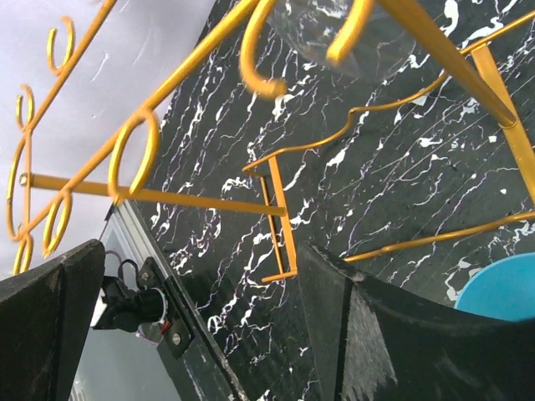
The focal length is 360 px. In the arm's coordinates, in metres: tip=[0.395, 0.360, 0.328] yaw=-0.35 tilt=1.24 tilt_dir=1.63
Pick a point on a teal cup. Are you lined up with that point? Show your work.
Teal cup: pixel (523, 284)
Where the gripper would land if lowered straight down: (444, 257)
Gap right in the picture ≈ 0.076 m
Gap up in the picture ≈ -0.019 m
Picture right, in the arm's axes = (cos(yaw), sin(yaw)) = (cos(-0.35), sin(-0.35)) = (0.939, -0.343)
Picture up, in the arm's axes = (-sin(yaw), cos(yaw)) = (0.343, 0.939)
Move = gap right × picture right + gap up × picture up = 0.076 × (0.939, -0.343) + (-0.019) × (0.343, 0.939) = (0.065, -0.044) m
Goal = tip + move = (0.395, 0.360) + (0.065, -0.044) = (0.460, 0.316) m
Distance to move = √(0.065² + (-0.044)²) = 0.078 m
Lined up (within 0.02 m)? 0.078 ≥ 0.02, so no
